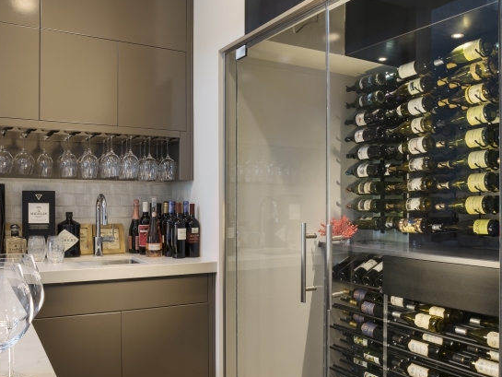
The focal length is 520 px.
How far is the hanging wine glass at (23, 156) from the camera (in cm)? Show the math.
Endpoints: (25, 130), (25, 176)
Real size: about 25.2 cm
Size in the image = 176 - 130 = 46 px
Depth = focal length * real size / size in the image = 520 * 25.2 / 46 = 284.9 cm
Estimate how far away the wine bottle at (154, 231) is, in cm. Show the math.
Endpoints: (154, 204), (154, 257)
Real size: about 32.6 cm
Size in the image = 257 - 204 = 53 px
Depth = focal length * real size / size in the image = 520 * 32.6 / 53 = 319.8 cm
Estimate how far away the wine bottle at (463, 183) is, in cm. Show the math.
Endpoints: (436, 182), (498, 182)
Real size: about 18.1 cm
Size in the image = 498 - 436 = 62 px
Depth = focal length * real size / size in the image = 520 * 18.1 / 62 = 151.8 cm
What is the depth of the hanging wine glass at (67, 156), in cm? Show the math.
Endpoints: (69, 133), (71, 178)
Real size: about 25.4 cm
Size in the image = sqrt((71 - 69)^2 + (178 - 133)^2) = 45 px
Depth = focal length * real size / size in the image = 520 * 25.4 / 45 = 293.5 cm
